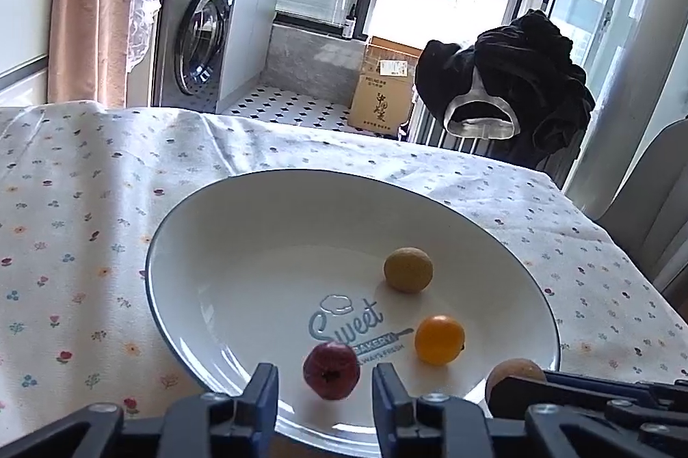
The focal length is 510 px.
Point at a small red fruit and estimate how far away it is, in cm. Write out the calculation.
Location: (332, 370)
Edges: (317, 393), (347, 345)
Span in pixels = sqrt((347 - 317)^2 + (393 - 345)^2) = 57 px
Actual span ≈ 2.5 cm
Depth = focal length * actual span / span in pixels = 510 * 2.5 / 57 = 22.4 cm
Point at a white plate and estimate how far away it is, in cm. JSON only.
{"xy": [260, 265], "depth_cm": 27.8}
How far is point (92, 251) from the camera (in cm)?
26.5
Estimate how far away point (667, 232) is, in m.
0.976
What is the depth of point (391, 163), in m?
0.459
